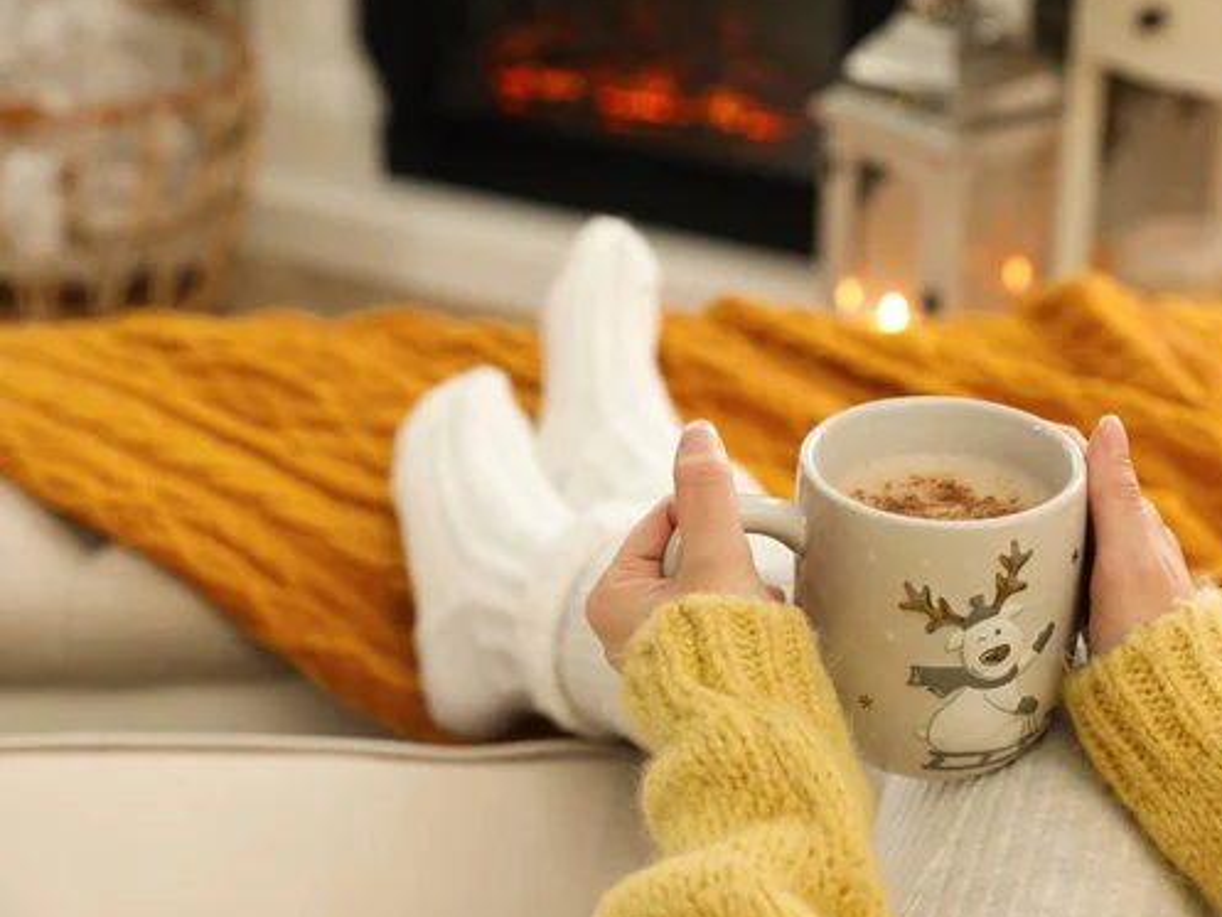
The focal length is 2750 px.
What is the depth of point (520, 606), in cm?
153.7
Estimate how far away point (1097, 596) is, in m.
1.278
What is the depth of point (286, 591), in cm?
163.4
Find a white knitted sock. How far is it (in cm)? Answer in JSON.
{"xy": [502, 566], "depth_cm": 157.5}
